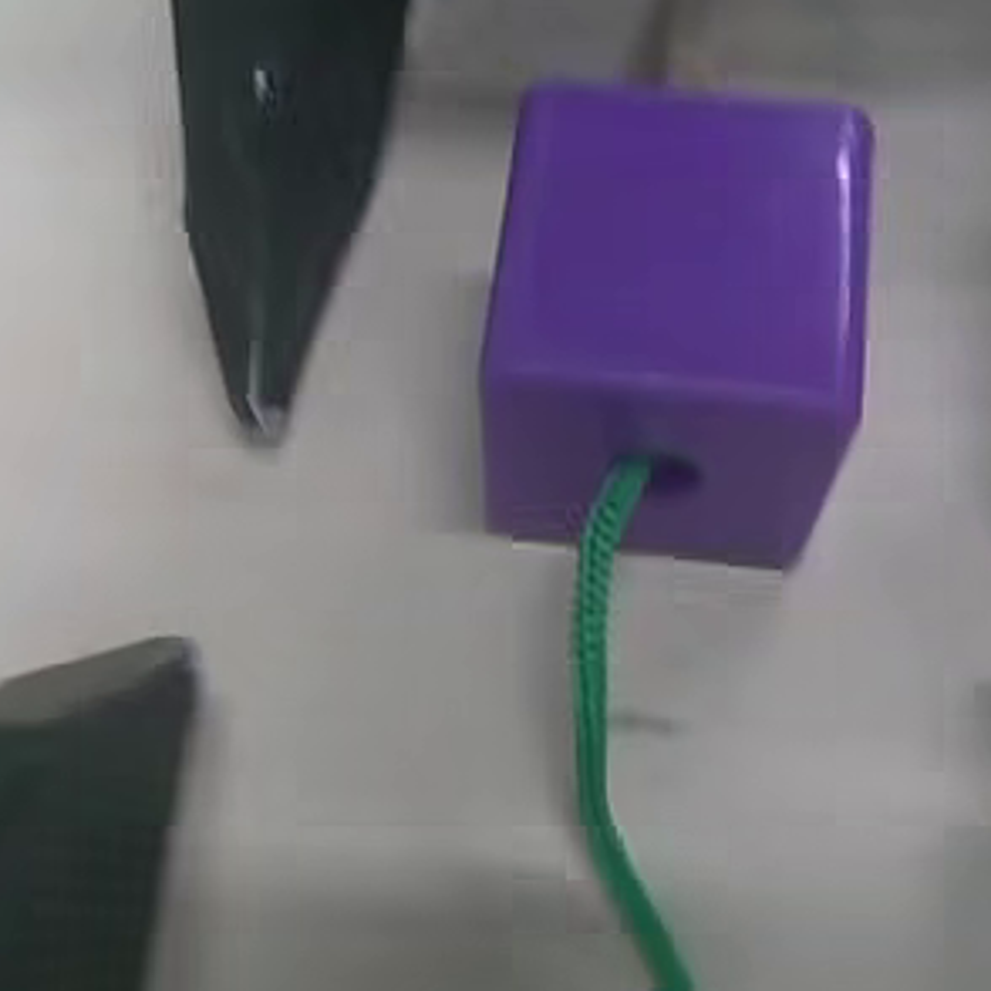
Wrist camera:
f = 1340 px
the purple block at 689,234 breadth (cm): 3
the purple block at 689,234 depth value (cm): 10
